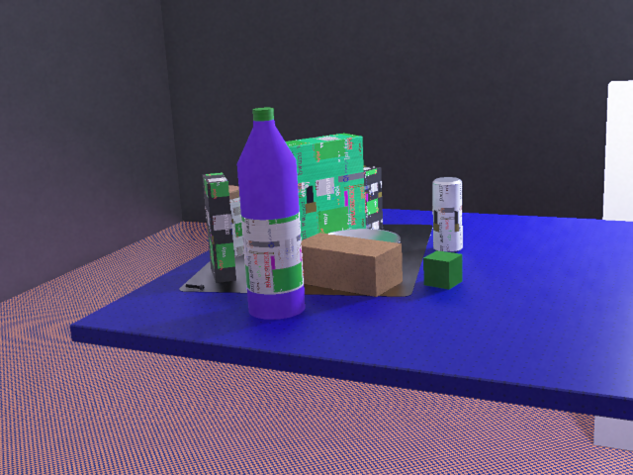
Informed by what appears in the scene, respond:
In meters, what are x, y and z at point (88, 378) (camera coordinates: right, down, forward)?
(-0.909, 0.562, 3.285)

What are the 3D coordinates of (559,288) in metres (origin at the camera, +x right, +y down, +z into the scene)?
(0.385, 0.081, 1.307)

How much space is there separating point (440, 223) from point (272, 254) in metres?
0.414

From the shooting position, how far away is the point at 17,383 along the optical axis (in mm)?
3275

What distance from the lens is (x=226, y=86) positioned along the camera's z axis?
5285 mm

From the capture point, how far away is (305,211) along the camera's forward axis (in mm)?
1534

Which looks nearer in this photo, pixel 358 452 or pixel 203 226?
pixel 358 452

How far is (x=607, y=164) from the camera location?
2351mm

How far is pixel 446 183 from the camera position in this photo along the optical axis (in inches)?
58.36

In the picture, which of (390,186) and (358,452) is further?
(390,186)

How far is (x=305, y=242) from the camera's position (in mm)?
1390

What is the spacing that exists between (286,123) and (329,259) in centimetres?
391.0

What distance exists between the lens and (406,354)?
1092mm

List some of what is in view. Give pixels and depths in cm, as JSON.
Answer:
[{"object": "box", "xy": [351, 263], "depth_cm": 132.1}]

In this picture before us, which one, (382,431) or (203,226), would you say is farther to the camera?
(203,226)

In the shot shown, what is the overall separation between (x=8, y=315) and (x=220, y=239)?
118.05 inches

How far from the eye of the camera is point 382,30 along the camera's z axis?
476.1 centimetres

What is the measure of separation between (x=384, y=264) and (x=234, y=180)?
4200 millimetres
